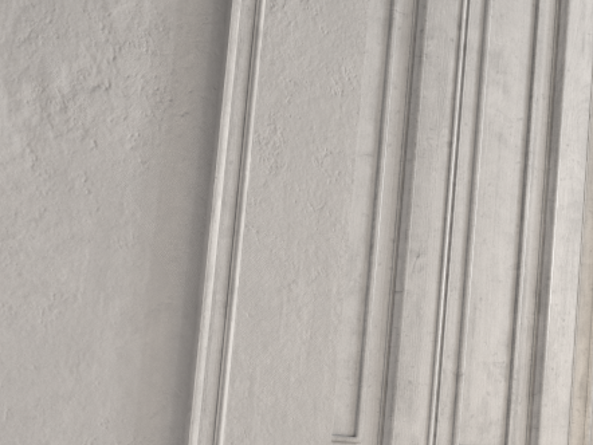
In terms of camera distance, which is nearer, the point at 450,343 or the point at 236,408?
the point at 236,408

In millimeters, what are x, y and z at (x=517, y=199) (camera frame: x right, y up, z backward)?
(675, 75, -3621)

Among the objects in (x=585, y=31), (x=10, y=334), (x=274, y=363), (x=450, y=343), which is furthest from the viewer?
(x=585, y=31)

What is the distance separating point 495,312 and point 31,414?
137 cm

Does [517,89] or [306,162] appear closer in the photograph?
[306,162]

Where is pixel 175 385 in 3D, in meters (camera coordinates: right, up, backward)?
(-0.31, -0.42, -3.13)

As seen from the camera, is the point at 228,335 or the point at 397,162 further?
the point at 397,162

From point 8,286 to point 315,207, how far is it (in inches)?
33.2

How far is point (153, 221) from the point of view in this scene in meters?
3.18

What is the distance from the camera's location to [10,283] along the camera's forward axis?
303cm

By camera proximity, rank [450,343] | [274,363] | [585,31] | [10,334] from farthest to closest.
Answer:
1. [585,31]
2. [450,343]
3. [274,363]
4. [10,334]

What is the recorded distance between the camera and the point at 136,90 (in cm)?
322

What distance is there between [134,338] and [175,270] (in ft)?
0.68

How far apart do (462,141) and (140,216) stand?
101cm

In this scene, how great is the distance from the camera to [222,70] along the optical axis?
3.29m

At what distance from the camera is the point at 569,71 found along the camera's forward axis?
12.2 feet

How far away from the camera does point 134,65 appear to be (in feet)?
10.6

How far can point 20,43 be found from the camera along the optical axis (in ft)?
10.3

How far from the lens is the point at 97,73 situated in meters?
3.19

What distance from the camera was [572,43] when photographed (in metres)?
3.75

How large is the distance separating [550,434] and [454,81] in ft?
3.63

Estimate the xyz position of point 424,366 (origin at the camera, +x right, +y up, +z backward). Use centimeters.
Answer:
(37, -41, -340)

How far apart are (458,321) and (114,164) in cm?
108
